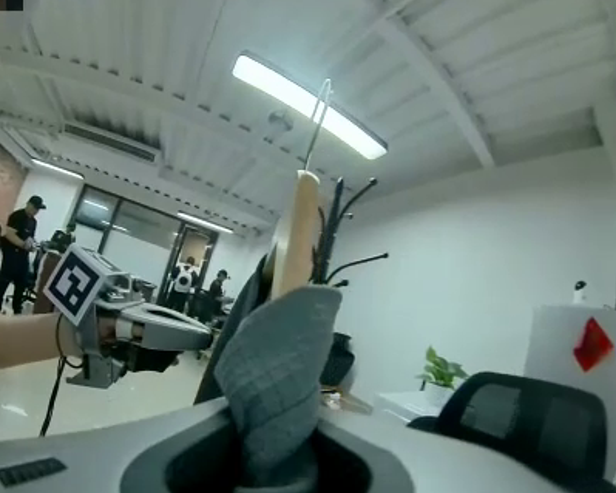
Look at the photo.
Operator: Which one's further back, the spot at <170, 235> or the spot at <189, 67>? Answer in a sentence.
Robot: Looking at the spot at <170, 235> and the spot at <189, 67>, the one further back is the spot at <170, 235>.
